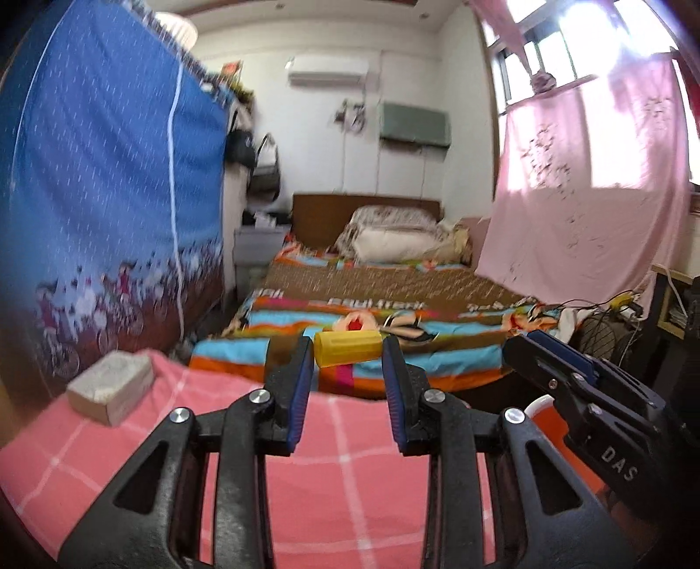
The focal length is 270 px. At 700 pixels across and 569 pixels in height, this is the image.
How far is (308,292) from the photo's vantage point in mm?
1197

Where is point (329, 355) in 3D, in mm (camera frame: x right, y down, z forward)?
(-6, 32, 112)

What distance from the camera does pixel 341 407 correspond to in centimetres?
30.9

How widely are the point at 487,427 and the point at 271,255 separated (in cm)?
214.5

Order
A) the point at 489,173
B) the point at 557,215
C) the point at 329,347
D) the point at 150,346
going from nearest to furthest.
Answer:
the point at 329,347 < the point at 150,346 < the point at 557,215 < the point at 489,173

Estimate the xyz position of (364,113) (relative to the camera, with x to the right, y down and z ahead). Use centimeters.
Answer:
(19.9, -166.9, 233.1)

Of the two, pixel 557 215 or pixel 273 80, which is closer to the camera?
pixel 557 215

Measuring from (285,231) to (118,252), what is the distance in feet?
5.19

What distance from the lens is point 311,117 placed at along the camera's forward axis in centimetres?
231.2

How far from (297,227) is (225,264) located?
0.79 metres

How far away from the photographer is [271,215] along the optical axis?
2.32 meters

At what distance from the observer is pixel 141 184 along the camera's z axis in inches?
29.20

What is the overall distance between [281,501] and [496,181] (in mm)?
2057

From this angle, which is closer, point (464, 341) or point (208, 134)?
point (464, 341)

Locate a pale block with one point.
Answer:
[111, 385]

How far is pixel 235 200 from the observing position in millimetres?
2037

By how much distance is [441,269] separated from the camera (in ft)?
5.82

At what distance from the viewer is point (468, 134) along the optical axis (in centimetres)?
196.0

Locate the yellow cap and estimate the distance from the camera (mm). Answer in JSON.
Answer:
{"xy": [348, 349], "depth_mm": 114}

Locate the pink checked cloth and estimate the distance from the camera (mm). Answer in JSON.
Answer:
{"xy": [351, 489], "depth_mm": 183}
